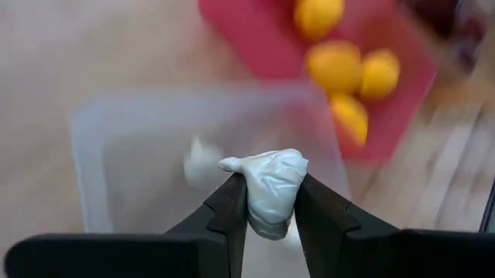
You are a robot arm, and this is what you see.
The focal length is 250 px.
[INFO] the whitish garlic bulb seen at <268, 189> fingertip range (cm): 2.0
